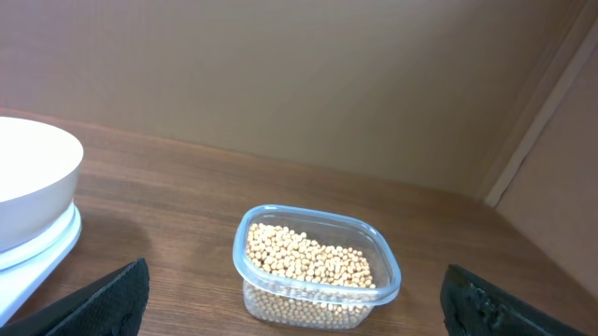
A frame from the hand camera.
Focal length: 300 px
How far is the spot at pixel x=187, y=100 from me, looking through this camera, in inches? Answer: 22.6 inches
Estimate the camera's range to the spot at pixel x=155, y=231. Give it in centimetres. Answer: 36.7 centimetres
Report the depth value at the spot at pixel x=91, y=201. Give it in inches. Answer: 15.2 inches
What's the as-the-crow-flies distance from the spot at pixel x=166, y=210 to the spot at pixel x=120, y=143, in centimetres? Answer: 21.9 centimetres
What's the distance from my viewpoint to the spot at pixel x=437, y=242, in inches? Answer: 19.5 inches
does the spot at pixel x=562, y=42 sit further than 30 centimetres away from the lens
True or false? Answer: true
